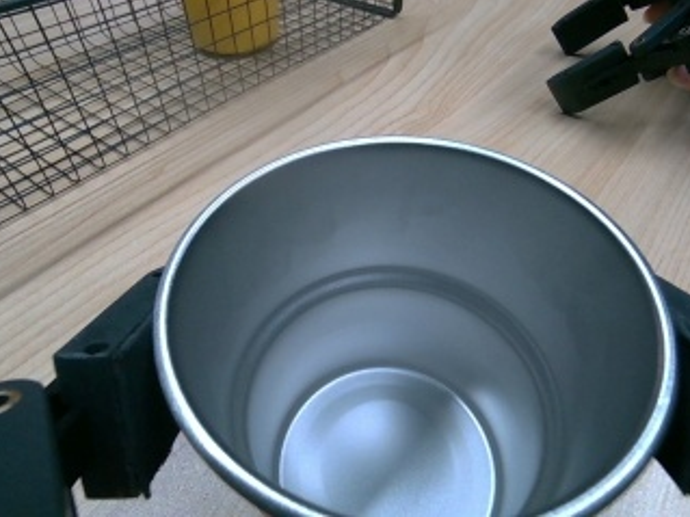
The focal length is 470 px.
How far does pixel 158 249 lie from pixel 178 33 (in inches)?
8.81

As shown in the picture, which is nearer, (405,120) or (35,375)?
(35,375)

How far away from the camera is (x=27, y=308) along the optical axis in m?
0.177

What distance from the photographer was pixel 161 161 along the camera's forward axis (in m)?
0.238

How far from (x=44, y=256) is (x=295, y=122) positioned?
0.140 metres

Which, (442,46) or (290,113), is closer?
(290,113)

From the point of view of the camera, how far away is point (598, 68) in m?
0.236

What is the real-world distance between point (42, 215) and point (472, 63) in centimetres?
26.7

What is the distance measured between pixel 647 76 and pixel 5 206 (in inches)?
12.31

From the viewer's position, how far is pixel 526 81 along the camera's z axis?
29.4 cm

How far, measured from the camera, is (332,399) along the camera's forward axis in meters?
0.113

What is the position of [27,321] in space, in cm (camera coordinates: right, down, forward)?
(-11.7, 2.3, 17.3)

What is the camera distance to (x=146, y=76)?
0.297m

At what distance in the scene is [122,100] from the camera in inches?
10.98

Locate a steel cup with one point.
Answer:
(409, 332)

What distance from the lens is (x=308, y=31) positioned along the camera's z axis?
1.139ft

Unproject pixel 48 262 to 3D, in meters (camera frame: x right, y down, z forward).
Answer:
(-0.121, 0.002, 0.192)

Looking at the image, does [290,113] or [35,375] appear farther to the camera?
[290,113]
